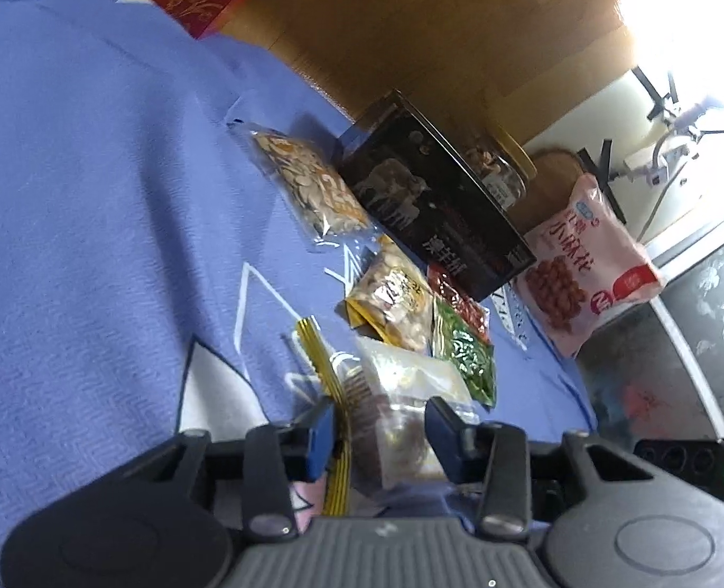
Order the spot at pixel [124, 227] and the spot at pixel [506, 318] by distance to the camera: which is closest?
the spot at pixel [124, 227]
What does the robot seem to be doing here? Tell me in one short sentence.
It seems to be picking up a packaged snack with its gripper.
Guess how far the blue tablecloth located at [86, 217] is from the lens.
approx. 0.117 meters
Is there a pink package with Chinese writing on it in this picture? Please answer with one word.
Yes
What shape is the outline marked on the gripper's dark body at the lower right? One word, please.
Oval
